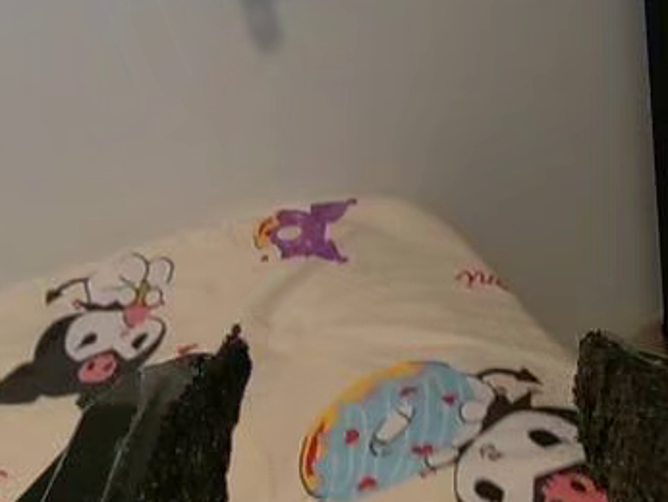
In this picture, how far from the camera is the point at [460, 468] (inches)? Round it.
20 in.
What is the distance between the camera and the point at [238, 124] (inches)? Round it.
35 in.
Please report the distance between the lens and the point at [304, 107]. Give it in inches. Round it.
35 in.
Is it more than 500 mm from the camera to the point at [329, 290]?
Yes.
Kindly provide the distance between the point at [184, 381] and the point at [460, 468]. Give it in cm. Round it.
45 cm.
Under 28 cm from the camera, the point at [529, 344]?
No.
